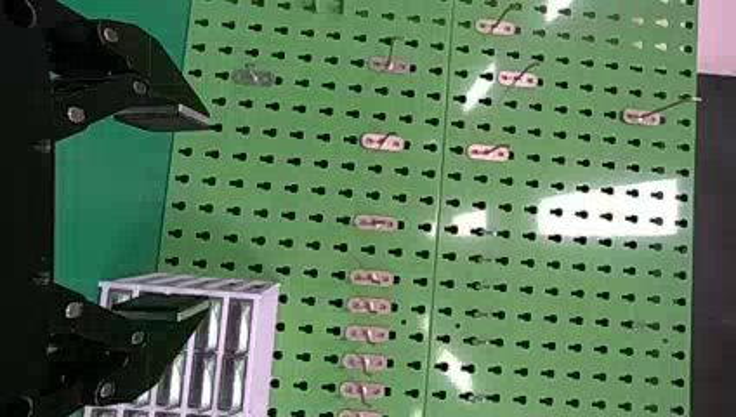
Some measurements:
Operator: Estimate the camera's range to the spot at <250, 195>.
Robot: Seen from the camera, the spot at <250, 195> lies at a depth of 67.6 cm.
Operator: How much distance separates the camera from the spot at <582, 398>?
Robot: The range from the camera to the spot at <582, 398> is 67.8 cm.
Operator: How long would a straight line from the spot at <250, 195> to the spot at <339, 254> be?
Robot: The spot at <250, 195> and the spot at <339, 254> are 19.2 cm apart.
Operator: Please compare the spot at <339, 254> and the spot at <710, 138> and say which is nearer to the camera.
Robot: Of the spot at <339, 254> and the spot at <710, 138>, the shallower in depth is the spot at <339, 254>.
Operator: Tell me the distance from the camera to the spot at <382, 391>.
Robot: The spot at <382, 391> appears at a camera distance of 66.1 cm.
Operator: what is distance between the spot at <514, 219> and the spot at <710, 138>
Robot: As the crow flies, the spot at <514, 219> to the spot at <710, 138> is 48.6 cm.
